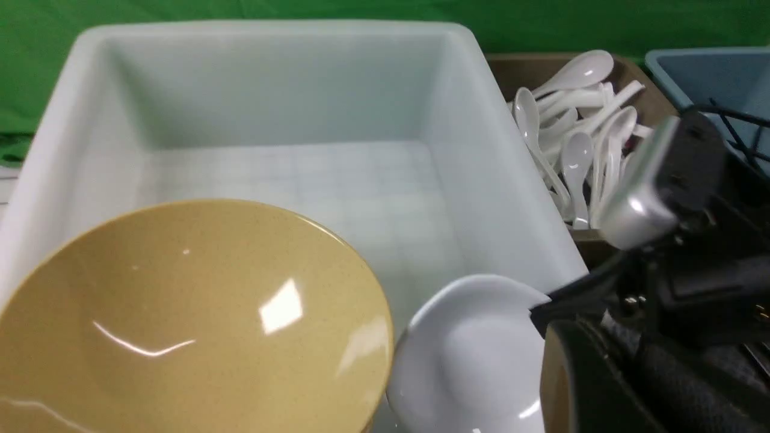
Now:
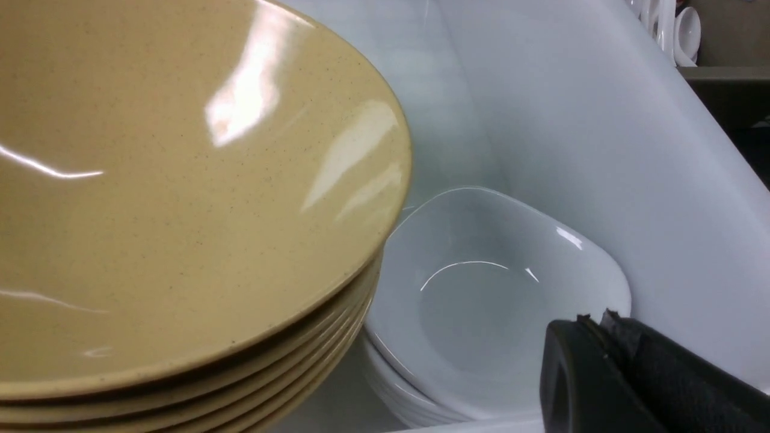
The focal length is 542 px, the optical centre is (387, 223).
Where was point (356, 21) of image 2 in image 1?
[364, 167]
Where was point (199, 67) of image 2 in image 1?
[252, 258]
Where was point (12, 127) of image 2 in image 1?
[130, 313]
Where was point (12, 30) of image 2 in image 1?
[131, 249]
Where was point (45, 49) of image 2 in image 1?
[151, 257]
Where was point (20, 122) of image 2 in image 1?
[135, 309]
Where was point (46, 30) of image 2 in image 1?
[152, 245]
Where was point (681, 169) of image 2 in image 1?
hidden
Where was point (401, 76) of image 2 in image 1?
[399, 215]
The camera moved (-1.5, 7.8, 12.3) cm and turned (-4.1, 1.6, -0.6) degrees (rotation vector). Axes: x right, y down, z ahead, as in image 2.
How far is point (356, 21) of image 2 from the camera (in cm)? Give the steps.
Match in image 1: (364, 167)
Lens distortion: small
With the camera's turn undone = (364, 167) rotated by (4.1, -1.6, 0.6) degrees = (349, 127)
Shift in y = 127 - 21 = 106 px
Pixels from centre = 127 - 223 = -96 px
Depth = (focal length × move down - pixels from centre × move ahead) / shift = (542 × 7.8 - (-96) × 12.3) / 106 = (4227.6 - (-1180.8)) / 106 = 5408.4 / 106 = 51.0 cm
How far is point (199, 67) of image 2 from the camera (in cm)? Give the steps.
Match in image 1: (252, 258)
Lens distortion: small
With the camera's turn undone = (252, 258) rotated by (4.1, -1.6, 0.6) degrees = (236, 218)
Shift in y = 218 - 67 = 151 px
Pixels from centre = 218 - 223 = -5 px
Depth = (focal length × move down - pixels from centre × move ahead) / shift = (542 × 7.8 - (-5) × 12.3) / 151 = (4227.6 - (-61.5)) / 151 = 4289.1 / 151 = 28.4 cm
